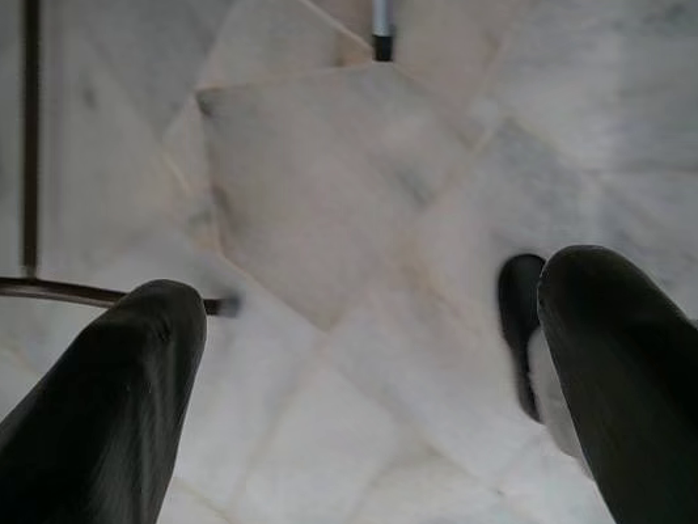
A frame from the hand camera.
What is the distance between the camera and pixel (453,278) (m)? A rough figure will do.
0.63m

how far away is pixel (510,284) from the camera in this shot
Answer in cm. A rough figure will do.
61cm

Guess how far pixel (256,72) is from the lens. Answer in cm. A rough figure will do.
65cm

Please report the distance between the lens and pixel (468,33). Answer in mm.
608mm

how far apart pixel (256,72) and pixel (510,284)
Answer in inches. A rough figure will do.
16in

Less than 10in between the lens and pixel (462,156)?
nope

